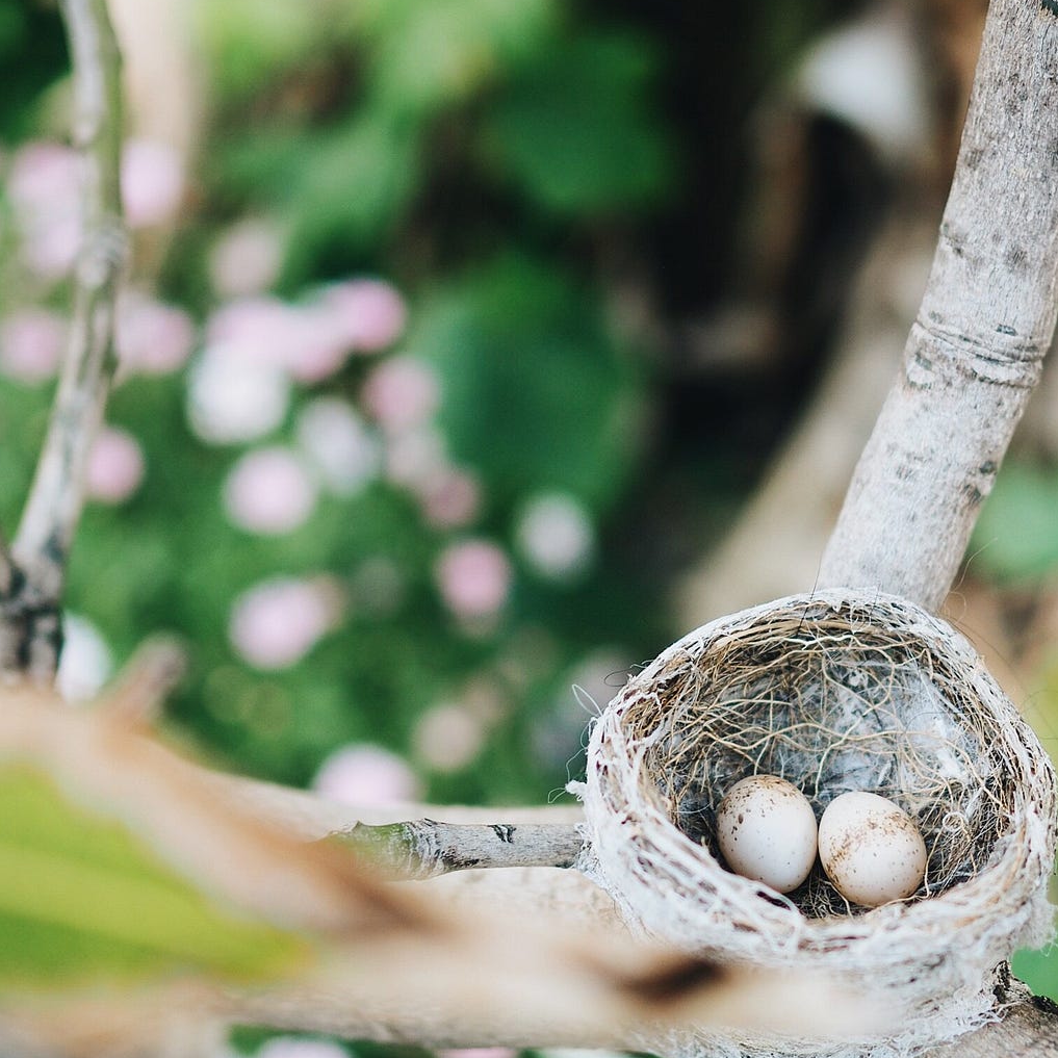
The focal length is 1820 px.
Q1. Would you mind estimating how wide the speckled egg @ [768, 832] is? [inches] Reply in plain English.
A1. 0.6 inches or so.

Q2. how long is the thing, the pair of eggs
[inches] Reply in plain English.
A2. Roughly 1.2 inches.

Q3. Quick check: the nest rim wider than 0.99 inches? Reply YES or NO.
A3. YES

Q4. The nest rim and the pair of eggs: which one is nearer to the camera? Reply in plain English.
A4. The nest rim is nearer.

Q5. In this picture, how far from the camera is the speckled egg @ [768, 832]? [inches] Reply in plain English.
A5. About 10.3 inches.

